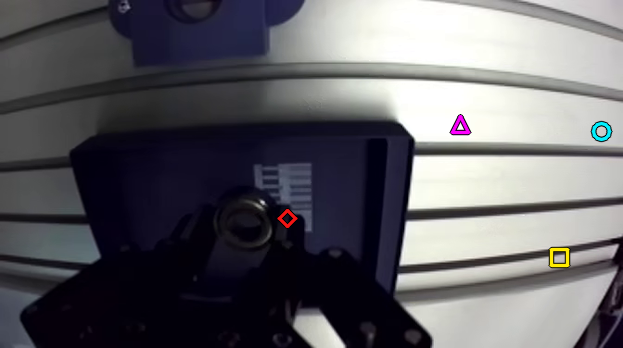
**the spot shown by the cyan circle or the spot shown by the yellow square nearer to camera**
The spot shown by the cyan circle is nearer the lens.

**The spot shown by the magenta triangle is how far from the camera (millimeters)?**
The camera is 215mm from the spot shown by the magenta triangle.

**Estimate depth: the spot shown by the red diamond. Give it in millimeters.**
Depth: 167mm.

